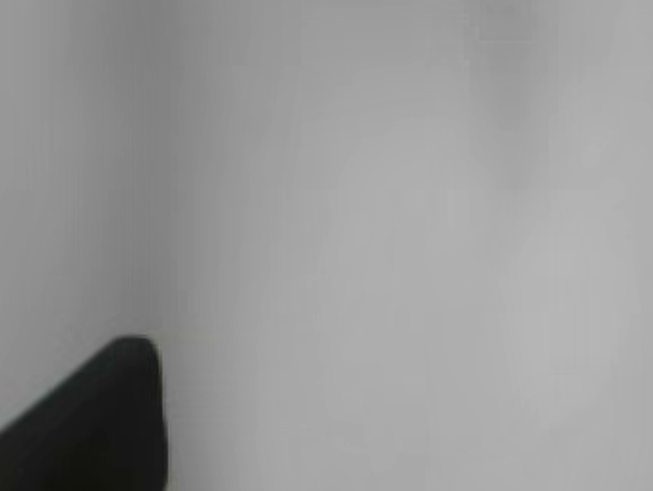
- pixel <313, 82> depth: 34.0 centimetres
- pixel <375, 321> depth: 35.7 centimetres
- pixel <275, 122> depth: 34.5 centimetres
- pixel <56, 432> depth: 10.0 centimetres
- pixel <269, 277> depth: 35.9 centimetres
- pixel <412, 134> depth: 33.8 centimetres
